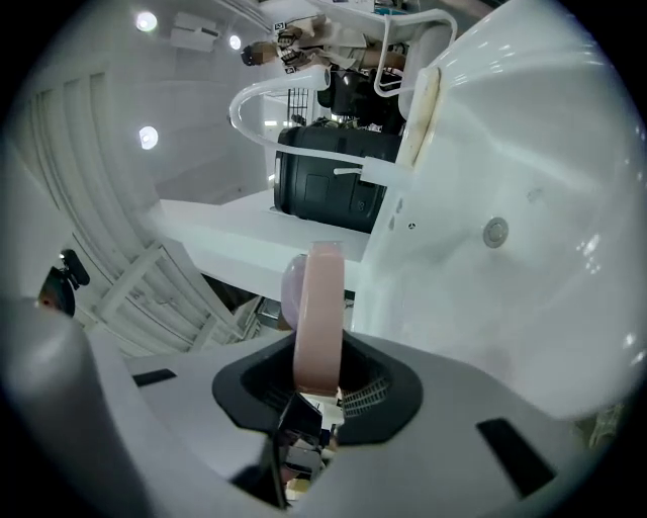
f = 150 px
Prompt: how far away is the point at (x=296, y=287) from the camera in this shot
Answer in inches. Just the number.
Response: 4.3

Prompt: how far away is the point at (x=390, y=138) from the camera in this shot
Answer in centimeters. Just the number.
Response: 56.6

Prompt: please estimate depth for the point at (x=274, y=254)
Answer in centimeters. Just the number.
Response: 73.8

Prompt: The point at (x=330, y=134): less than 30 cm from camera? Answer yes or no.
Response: no

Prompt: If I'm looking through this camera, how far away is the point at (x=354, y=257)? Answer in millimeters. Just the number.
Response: 647

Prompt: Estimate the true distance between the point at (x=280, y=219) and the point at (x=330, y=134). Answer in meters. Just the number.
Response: 0.507

